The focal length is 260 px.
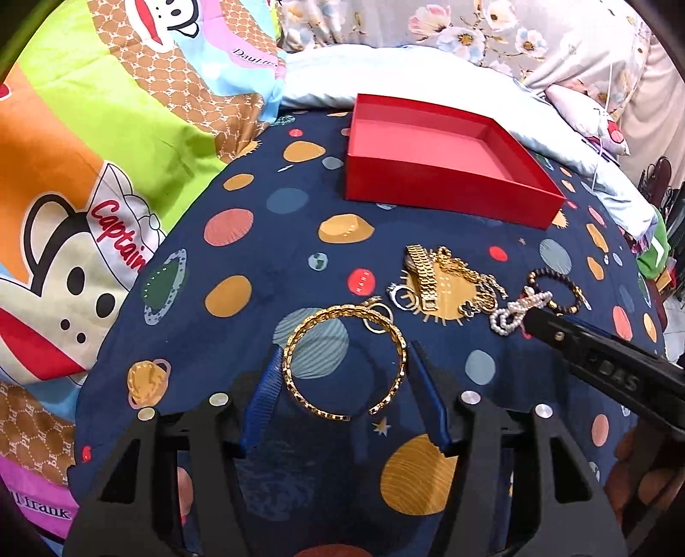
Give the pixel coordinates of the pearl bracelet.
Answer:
(514,315)

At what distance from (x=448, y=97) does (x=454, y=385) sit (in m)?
0.577

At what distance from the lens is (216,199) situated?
248 mm

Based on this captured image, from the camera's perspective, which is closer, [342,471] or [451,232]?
[342,471]

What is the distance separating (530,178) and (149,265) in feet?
1.450

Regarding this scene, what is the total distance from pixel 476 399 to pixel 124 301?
25.3cm

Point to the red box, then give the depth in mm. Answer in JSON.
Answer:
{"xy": [450, 172], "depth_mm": 204}

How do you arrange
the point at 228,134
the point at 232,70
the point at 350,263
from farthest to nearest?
the point at 232,70 → the point at 228,134 → the point at 350,263

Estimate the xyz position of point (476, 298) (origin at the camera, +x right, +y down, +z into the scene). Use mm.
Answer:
(104, 16, 185)

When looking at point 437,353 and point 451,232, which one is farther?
point 451,232

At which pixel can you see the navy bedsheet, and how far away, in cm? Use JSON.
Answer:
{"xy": [266, 257], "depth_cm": 19.9}

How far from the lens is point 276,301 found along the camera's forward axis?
17.6 centimetres

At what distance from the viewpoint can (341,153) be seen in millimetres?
303

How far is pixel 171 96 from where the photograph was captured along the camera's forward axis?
0.224 m

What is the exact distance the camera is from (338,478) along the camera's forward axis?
114 mm

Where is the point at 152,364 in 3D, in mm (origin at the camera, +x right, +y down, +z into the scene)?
(-133, 60, 141)

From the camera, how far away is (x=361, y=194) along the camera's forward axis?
0.775 ft

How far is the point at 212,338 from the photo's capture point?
15.7 centimetres

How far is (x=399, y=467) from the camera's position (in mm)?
118

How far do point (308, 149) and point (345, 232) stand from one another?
16.3 cm
